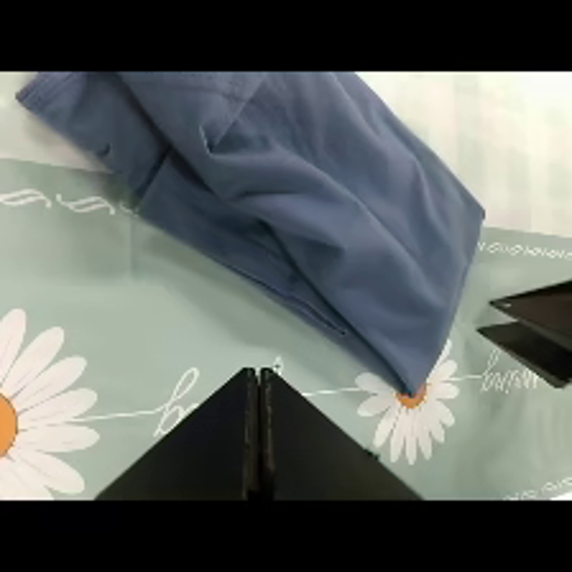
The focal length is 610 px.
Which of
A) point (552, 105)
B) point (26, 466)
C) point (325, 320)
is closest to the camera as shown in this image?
point (26, 466)

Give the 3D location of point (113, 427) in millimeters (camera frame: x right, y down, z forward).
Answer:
(-82, 71, 330)

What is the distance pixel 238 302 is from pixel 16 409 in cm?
14.4

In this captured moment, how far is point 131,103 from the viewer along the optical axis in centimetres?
34.7

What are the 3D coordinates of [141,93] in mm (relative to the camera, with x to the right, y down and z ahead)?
(-69, -113, 340)

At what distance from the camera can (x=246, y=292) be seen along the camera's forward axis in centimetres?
38.9

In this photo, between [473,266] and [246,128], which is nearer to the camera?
[246,128]

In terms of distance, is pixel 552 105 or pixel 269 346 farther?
pixel 552 105

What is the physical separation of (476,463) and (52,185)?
40.4cm

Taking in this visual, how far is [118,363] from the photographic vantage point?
0.334m

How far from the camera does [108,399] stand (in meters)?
0.329

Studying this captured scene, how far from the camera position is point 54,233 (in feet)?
1.044

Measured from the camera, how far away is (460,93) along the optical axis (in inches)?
21.49

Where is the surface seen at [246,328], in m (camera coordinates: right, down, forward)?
(-0.013, 0.020, 0.387)

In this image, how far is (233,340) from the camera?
380 millimetres

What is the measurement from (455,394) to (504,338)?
6.2cm

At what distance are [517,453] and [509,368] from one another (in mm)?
76

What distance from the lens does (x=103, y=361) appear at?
0.329 m

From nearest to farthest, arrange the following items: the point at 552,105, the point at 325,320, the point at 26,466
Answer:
the point at 26,466
the point at 325,320
the point at 552,105

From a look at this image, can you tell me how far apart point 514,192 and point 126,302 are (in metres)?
0.413

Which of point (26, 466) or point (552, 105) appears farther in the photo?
point (552, 105)

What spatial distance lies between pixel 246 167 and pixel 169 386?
137 mm

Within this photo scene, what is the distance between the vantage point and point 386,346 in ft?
1.458
